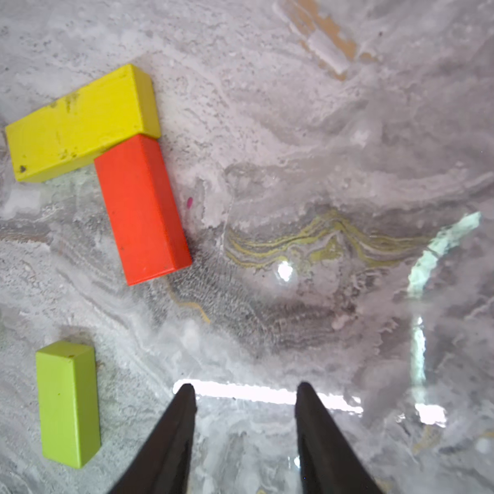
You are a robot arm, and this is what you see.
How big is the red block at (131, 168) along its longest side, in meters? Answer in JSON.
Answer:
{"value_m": 0.059}
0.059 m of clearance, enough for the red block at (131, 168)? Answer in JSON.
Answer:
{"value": true}
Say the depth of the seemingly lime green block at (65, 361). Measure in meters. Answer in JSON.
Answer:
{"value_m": 0.150}
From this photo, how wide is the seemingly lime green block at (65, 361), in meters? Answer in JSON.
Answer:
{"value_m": 0.033}
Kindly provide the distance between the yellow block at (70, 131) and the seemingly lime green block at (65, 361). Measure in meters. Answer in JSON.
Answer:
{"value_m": 0.113}
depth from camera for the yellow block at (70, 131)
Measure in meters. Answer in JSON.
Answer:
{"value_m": 0.136}
